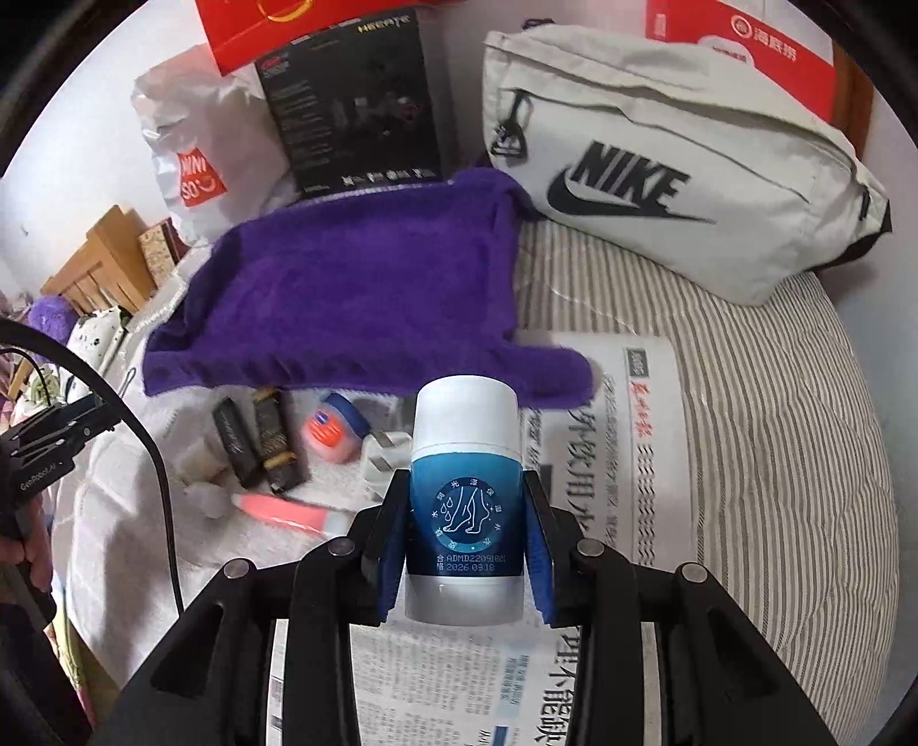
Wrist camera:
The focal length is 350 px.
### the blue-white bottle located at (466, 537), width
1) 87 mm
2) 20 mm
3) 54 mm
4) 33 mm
4

